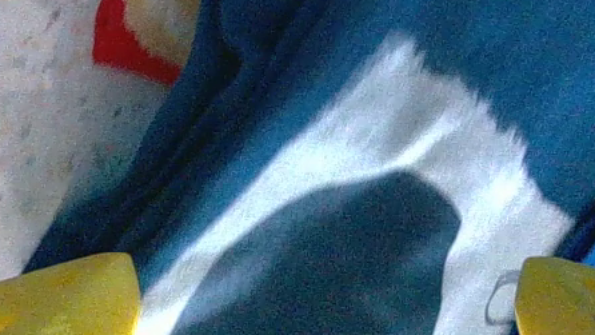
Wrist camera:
### The bunched navy-and-white t-shirt seen at (332,291) — how much sideways and how much up or down to line up (inches)? Answer in a sentence.
Before approaching the bunched navy-and-white t-shirt seen at (332,291), the arm must first move 0.1in right and 0.7in down.

### Say the depth of the bunched navy-and-white t-shirt seen at (332,291). (Unit: inches) Answer in a sentence.
The bunched navy-and-white t-shirt seen at (332,291) sits 4.5in from the camera.

